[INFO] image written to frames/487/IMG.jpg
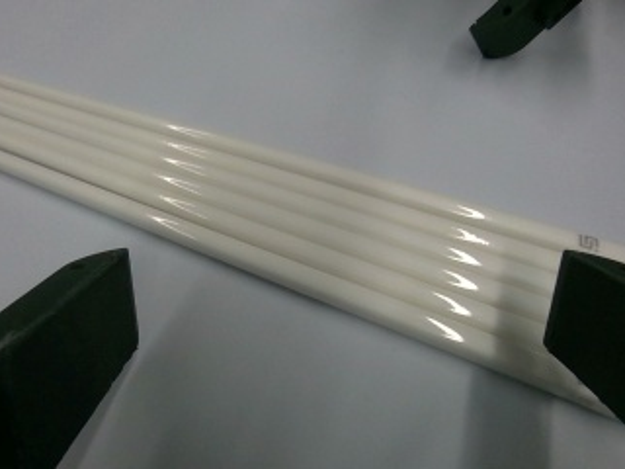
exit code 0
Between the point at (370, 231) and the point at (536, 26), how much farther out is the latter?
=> 31 mm.
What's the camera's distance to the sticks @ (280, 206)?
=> 118 mm.
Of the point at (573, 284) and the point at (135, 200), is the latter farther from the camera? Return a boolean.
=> True
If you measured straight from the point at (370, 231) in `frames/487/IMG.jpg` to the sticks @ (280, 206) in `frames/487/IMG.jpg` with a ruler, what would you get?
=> 26 mm.
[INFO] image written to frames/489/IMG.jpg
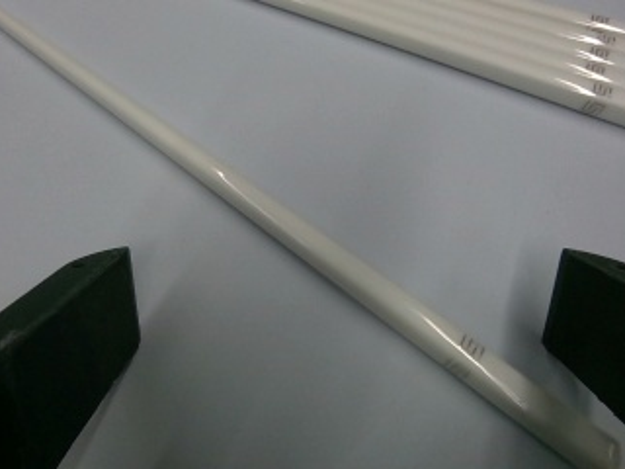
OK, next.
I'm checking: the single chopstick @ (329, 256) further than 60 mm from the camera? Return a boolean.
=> True
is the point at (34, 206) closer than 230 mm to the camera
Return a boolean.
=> True
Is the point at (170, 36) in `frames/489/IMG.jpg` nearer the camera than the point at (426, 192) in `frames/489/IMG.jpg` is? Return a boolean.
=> False
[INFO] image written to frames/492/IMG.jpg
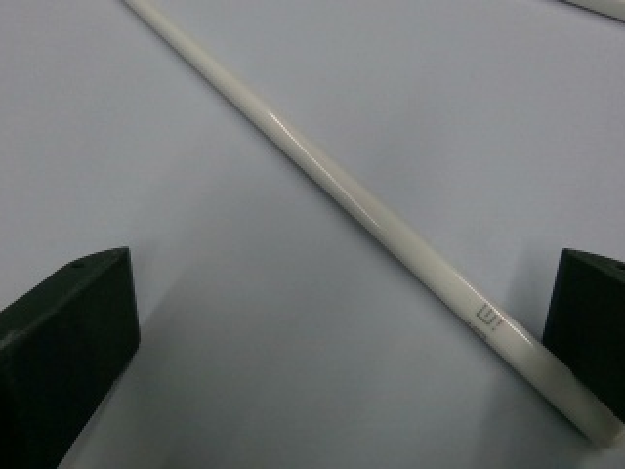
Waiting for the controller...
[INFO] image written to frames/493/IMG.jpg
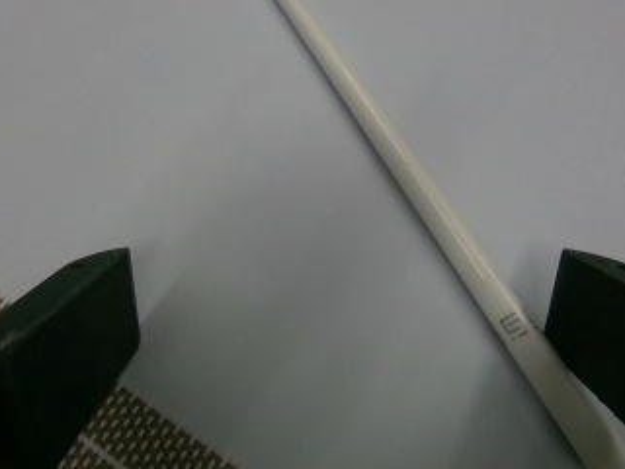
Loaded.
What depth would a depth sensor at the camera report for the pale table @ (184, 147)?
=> 119 mm.
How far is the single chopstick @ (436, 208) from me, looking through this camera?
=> 113 mm.
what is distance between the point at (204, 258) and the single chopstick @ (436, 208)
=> 62 mm.
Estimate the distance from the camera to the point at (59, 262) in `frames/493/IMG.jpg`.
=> 105 mm.
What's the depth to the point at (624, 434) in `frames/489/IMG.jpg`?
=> 81 mm.
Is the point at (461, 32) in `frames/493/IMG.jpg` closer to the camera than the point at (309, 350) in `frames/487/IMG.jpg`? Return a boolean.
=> False
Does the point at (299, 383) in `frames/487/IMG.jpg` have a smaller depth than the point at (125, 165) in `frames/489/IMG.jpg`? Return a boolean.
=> True
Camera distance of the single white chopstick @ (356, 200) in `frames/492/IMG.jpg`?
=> 124 mm.
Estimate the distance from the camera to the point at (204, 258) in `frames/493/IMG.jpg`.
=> 106 mm.
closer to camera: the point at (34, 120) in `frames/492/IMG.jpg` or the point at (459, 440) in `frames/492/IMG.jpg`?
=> The point at (459, 440) in `frames/492/IMG.jpg`.
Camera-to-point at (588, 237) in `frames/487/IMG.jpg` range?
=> 117 mm.
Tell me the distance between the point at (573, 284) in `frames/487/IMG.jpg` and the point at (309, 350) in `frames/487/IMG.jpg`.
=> 58 mm.
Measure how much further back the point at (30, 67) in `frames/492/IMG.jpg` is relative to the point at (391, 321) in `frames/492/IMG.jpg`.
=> 34 mm.
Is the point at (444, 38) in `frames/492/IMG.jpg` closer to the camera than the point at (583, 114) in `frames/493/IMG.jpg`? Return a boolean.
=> False
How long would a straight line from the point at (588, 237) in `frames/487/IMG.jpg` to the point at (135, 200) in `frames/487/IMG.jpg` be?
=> 127 mm.
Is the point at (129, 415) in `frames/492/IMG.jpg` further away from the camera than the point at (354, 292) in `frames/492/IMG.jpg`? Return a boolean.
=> False
